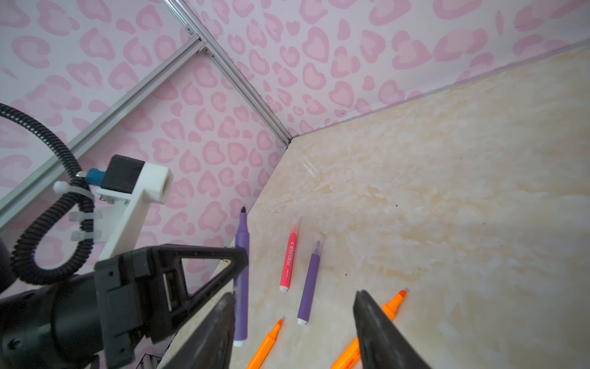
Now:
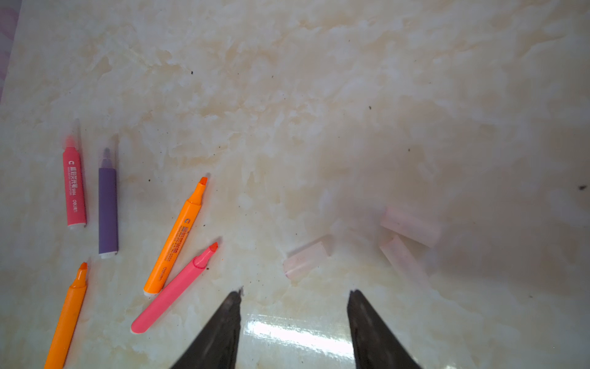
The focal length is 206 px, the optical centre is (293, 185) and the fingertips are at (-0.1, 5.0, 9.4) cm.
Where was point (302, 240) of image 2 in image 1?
out of view
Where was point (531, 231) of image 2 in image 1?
out of view
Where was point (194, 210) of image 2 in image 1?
[390, 316]
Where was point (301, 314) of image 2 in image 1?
out of view
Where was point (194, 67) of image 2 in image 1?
[399, 202]
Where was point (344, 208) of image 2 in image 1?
out of view
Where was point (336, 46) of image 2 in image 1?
[568, 212]
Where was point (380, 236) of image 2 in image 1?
out of view
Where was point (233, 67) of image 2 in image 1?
[438, 208]
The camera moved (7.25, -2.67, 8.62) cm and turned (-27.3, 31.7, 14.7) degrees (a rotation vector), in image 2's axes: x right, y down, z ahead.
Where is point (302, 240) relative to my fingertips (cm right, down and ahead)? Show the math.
Same point in image 1: out of view, so can't triangulate
Depth by eye ≈ 17.6 cm
Right of the camera ≈ 0.8 cm
Down from the camera ≈ 4.4 cm
From the fingertips = (right, down, depth) - fingertips = (0.8, 4.4, 17.6) - (-0.1, 5.0, 9.4) = (0.9, -0.6, 8.2) cm
Would closing now pinch that exact spot? no
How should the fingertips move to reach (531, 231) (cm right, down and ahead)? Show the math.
Same point in image 1: out of view, so can't triangulate
Depth by eye ≈ 13.2 cm
Right of the camera ≈ 15.3 cm
Down from the camera ≈ 2.7 cm
From the fingertips = (right, down, depth) - fingertips = (15.3, 2.7, 13.2) - (-0.1, 5.0, 9.4) = (15.4, -2.3, 3.8) cm
Would closing now pinch that exact spot? no
